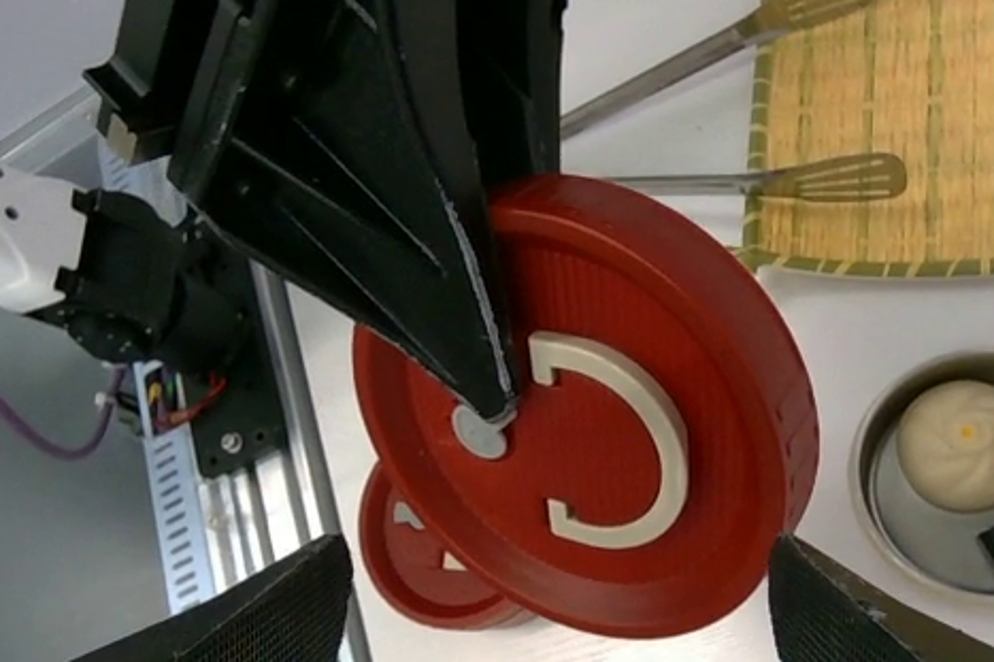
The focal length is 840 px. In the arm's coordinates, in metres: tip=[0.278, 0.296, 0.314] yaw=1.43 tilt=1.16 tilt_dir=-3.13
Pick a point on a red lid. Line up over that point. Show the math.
Red lid: at (671, 362)
Spot straight below the gripper: (640, 580)
Error right in the image: about 0.019 m
Error up in the image: about 0.039 m
Image right, in the arm's axes = (cos(yaw), sin(yaw)) = (cos(1.43), sin(1.43)) = (0.140, 0.990)
Image up, in the arm's axes = (-sin(yaw), cos(yaw)) = (-0.990, 0.140)
Move = error right * image right + error up * image up = 0.019 * (0.140, 0.990) + 0.039 * (-0.990, 0.140) = (-0.036, 0.024) m
Target = tip + move = (0.278, 0.296) + (-0.036, 0.024) = (0.242, 0.320) m
Length of the move = sqrt((-0.036)^2 + 0.024^2) = 0.043 m
Lined up before the move (within 0.02 m)? 0.043 >= 0.02, so no
